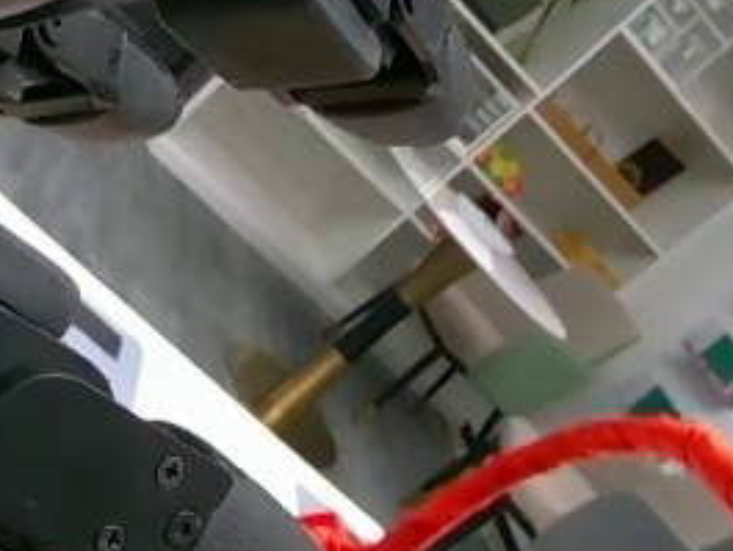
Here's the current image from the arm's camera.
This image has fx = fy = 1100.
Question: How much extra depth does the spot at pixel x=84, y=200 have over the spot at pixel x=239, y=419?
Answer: The distance from the camera to the spot at pixel x=84, y=200 minus the distance to the spot at pixel x=239, y=419 comes out to 7.9 ft.

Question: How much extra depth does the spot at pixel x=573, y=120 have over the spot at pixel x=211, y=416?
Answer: The distance from the camera to the spot at pixel x=573, y=120 minus the distance to the spot at pixel x=211, y=416 comes out to 11.2 ft.

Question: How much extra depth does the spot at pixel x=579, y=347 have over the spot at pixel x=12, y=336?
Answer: The distance from the camera to the spot at pixel x=579, y=347 minus the distance to the spot at pixel x=12, y=336 comes out to 11.9 ft.

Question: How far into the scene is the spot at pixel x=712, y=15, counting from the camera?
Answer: The spot at pixel x=712, y=15 has a depth from the camera of 12.7 ft.

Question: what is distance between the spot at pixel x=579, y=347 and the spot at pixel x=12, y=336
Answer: The spot at pixel x=579, y=347 and the spot at pixel x=12, y=336 are 12.2 ft apart.

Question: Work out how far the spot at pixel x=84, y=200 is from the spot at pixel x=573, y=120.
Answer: A straight line from the spot at pixel x=84, y=200 to the spot at pixel x=573, y=120 would be 6.1 ft long.

